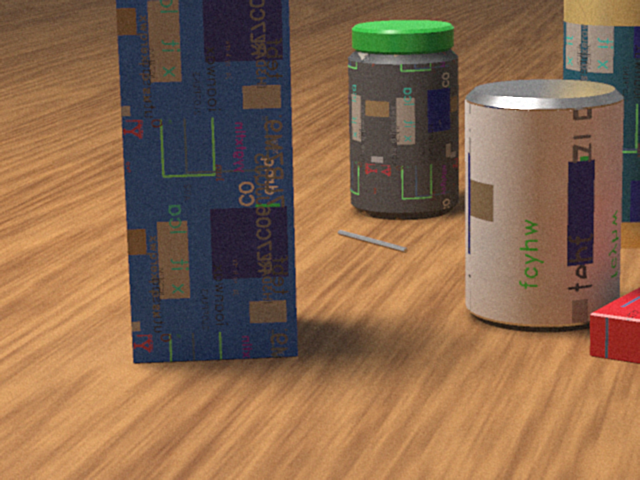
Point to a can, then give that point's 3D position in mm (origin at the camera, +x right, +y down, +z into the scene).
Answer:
[542,203], at (102, -17, 770)

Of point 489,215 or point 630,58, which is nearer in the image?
point 489,215

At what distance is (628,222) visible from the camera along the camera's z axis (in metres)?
0.945

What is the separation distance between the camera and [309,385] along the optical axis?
0.716 metres

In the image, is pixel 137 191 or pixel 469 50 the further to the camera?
pixel 469 50

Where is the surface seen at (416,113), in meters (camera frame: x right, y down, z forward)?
(0.058, -0.076, 1.014)

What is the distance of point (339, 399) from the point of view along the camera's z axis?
697 millimetres

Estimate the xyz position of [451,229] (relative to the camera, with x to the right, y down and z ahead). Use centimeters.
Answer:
(7.9, -0.6, 100.7)

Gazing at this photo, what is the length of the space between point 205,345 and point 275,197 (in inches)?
2.91

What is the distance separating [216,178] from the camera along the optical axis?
736 mm

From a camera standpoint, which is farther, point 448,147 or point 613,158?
point 448,147

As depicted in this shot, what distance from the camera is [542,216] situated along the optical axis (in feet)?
2.529

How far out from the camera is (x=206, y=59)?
72.4cm

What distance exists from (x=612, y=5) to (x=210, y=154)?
0.294 metres

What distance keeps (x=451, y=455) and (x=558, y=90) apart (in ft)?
0.744

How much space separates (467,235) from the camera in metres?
0.805

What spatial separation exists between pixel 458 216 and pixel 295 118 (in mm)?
425

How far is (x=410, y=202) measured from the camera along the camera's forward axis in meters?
1.026
